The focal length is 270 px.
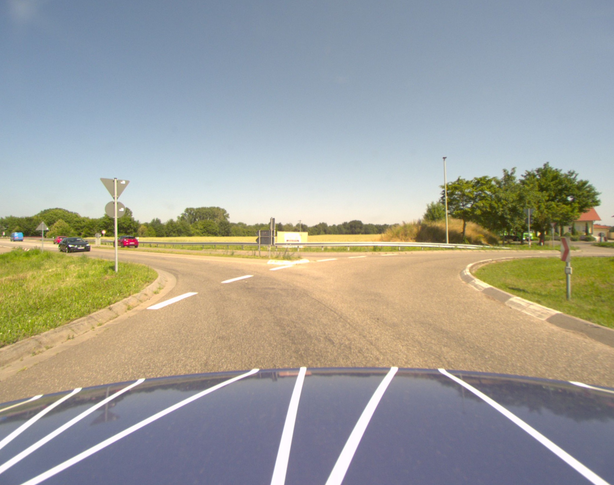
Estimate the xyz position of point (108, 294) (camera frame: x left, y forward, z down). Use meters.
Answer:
(5.11, 6.91, 1.34)

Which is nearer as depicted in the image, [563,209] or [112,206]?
[112,206]

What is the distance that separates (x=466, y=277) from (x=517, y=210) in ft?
86.0

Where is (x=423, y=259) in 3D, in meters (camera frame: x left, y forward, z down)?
(-6.90, 16.20, 1.00)

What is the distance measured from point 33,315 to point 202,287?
13.2ft

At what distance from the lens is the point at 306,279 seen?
9.56 m

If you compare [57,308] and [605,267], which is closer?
[57,308]

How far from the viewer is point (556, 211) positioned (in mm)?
29421

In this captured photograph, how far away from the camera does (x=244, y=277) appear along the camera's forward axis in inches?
406

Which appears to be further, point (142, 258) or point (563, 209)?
point (563, 209)

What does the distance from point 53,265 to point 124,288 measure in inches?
382

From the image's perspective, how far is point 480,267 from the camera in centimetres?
1120

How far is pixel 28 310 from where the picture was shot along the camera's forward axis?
17.9ft

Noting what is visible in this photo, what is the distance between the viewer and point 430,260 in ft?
51.6

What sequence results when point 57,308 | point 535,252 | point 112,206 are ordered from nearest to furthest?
1. point 57,308
2. point 112,206
3. point 535,252

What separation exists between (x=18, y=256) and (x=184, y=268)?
1594cm

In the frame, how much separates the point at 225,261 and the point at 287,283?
8030 mm

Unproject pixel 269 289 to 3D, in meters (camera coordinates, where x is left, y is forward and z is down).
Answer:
(1.11, 8.02, 1.38)

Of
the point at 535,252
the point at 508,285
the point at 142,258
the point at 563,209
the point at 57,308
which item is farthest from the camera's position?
the point at 563,209

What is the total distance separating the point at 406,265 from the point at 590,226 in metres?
75.3

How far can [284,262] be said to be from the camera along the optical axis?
44.8ft

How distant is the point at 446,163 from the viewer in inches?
895

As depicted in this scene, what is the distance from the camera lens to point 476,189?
27.9 meters
